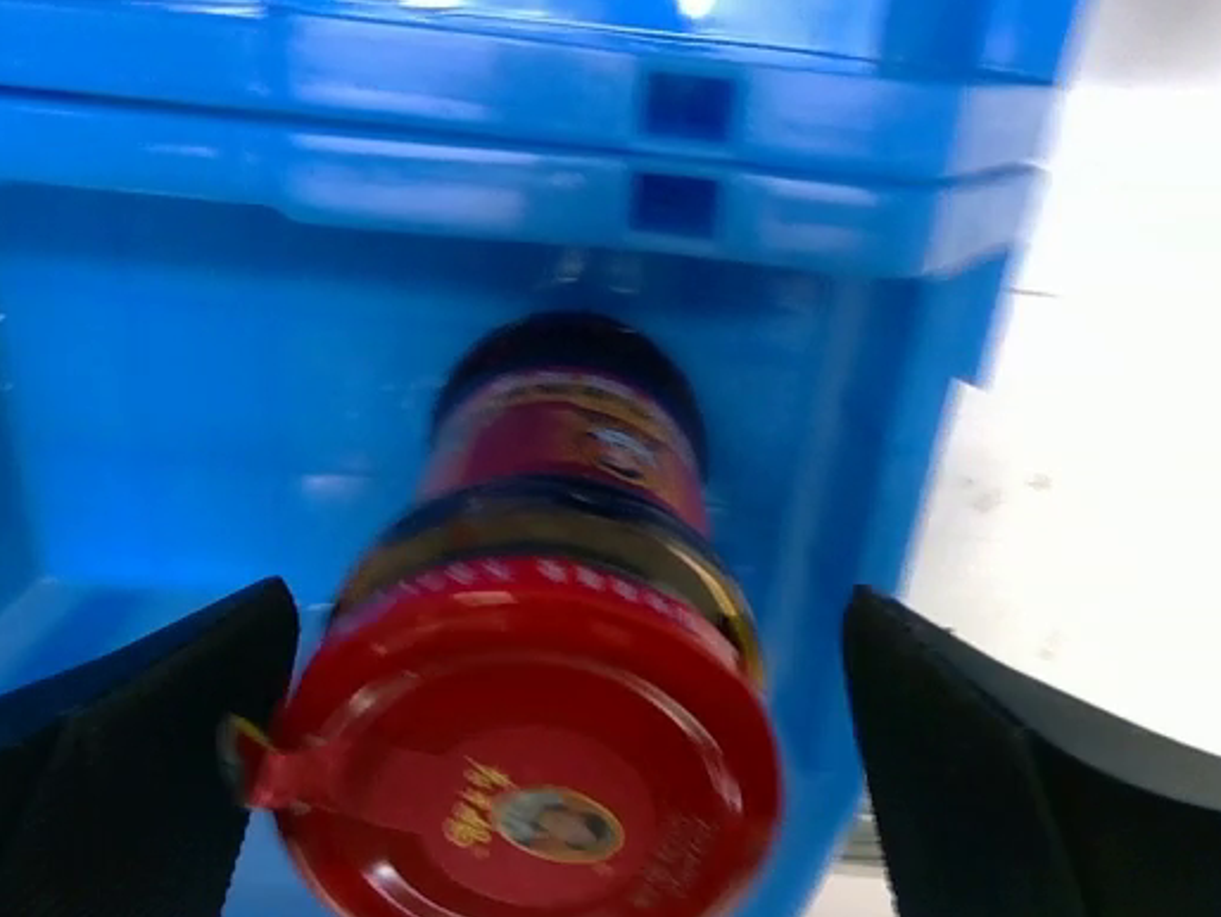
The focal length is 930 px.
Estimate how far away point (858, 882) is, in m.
0.30
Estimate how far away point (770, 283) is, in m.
0.22
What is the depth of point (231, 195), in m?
0.11
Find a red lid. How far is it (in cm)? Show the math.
Pixel: (519, 775)
Edge pixels: (318, 648), (739, 894)
Size in pixels = sqrt((739 - 318)^2 + (894 - 648)^2) = 488 px
Physical size: about 6.3 cm
Depth = focal length * physical size / size in pixels = 930 * 6.3 / 488 = 12.0 cm
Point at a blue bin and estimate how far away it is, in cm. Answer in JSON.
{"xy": [243, 329], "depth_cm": 22.9}
